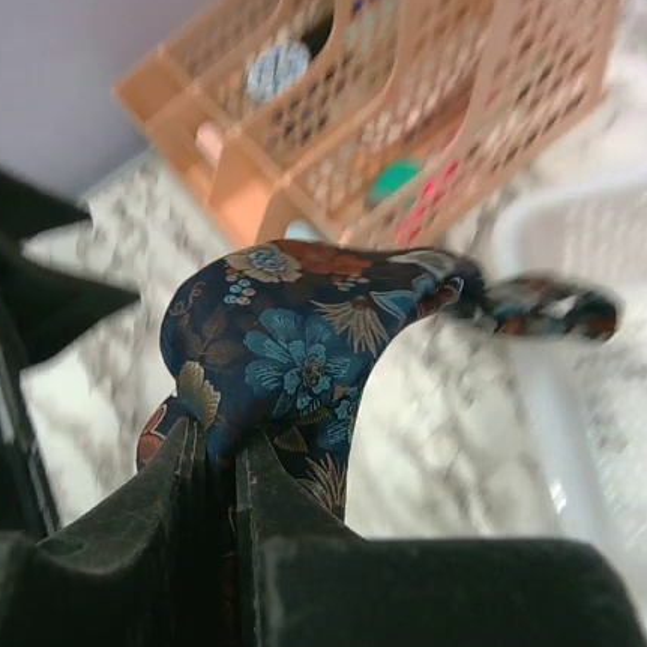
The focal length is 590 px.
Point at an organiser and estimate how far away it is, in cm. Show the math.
Position in the image: (454, 81)
Edges: (134, 119), (580, 119)
Apparent size = 580 − 134 = 446 px
Physical size ≈ 41.3 cm
Distance from the camera = focal length × physical size ÷ apparent size = 590 × 41.3 ÷ 446 = 54.6 cm
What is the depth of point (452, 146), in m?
0.426
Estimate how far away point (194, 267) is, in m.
0.587
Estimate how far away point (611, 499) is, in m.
0.386
